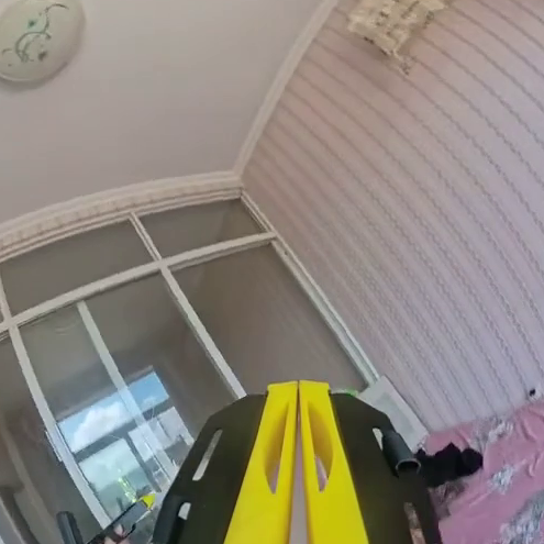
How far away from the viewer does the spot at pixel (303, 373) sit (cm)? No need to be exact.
189 cm

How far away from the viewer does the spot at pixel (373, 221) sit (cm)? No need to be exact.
177 cm

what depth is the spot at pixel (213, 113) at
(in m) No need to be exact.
2.00 m

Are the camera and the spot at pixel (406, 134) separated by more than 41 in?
yes

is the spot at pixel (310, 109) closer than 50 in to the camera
no

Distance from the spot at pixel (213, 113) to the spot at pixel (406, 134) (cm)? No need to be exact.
119 cm

